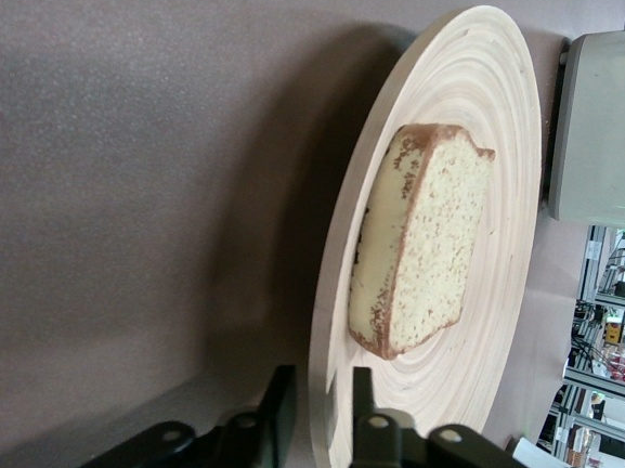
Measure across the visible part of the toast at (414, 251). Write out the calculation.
True size ≈ 10.0 cm
Edge pixels: (390, 358), (444, 125)
Size in pixels = √((444 − 390)² + (358 − 125)²) = 239 px
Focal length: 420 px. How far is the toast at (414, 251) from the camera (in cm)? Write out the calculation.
Distance from the camera = focal length × true size / size in pixels = 420 × 10.0 / 239 = 17.6 cm
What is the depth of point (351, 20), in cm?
18.5
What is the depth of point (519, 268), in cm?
38.2
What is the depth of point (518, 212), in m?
0.356
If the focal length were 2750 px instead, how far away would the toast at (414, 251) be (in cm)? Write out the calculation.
Distance from the camera = focal length × true size / size in pixels = 2750 × 10.0 / 239 = 115.1 cm
